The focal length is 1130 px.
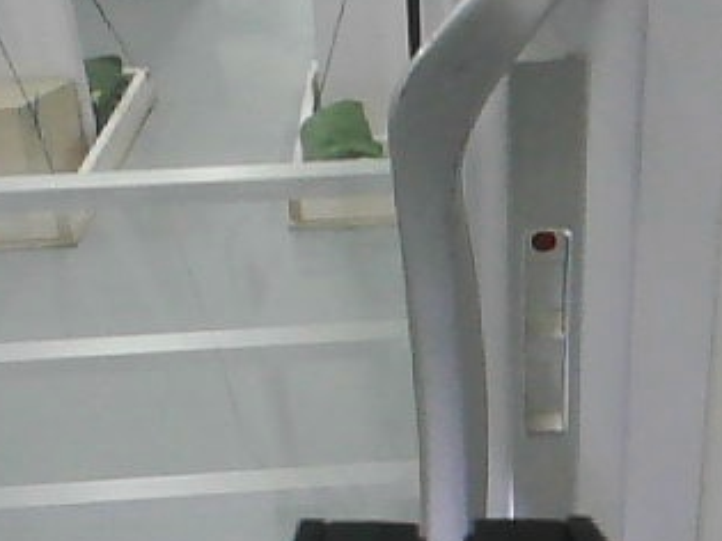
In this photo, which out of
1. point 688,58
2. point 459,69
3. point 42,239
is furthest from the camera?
point 42,239

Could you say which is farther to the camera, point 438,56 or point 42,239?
point 42,239

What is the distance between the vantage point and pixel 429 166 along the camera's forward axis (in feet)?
1.086

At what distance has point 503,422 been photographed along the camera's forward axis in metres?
0.429

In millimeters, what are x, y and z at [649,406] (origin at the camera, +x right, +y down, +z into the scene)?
(110, 52, 428)

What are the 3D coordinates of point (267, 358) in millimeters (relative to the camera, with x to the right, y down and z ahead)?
(-36, 34, 443)

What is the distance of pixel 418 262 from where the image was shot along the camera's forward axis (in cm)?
34.7

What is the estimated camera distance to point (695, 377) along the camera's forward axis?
0.423 m

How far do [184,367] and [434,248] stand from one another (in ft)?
0.470

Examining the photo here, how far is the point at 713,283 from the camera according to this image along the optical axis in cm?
40.6

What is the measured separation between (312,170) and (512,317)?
117 millimetres

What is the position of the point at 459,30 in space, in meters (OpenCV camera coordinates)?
(0.028, -0.067, 0.319)

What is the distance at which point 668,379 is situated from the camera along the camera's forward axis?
0.423m

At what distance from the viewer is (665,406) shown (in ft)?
1.405

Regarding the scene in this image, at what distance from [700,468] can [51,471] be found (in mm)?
257

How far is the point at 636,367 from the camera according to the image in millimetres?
421

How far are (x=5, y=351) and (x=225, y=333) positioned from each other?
83 millimetres

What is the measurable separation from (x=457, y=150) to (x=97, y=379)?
0.626 feet

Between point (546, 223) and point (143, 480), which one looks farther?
point (143, 480)

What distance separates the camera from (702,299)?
1.340 ft

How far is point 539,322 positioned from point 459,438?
62 mm

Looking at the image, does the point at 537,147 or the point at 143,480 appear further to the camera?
the point at 143,480

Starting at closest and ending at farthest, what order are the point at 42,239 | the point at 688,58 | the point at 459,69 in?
the point at 459,69 → the point at 688,58 → the point at 42,239
